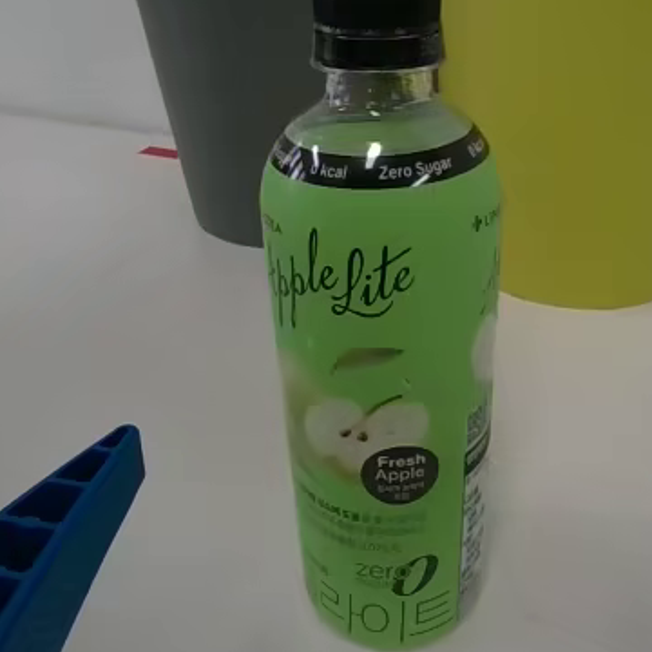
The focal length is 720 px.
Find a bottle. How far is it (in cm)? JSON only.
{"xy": [383, 323], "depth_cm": 17.2}
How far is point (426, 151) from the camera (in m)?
0.165
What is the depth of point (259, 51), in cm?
40.6
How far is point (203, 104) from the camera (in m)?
0.439
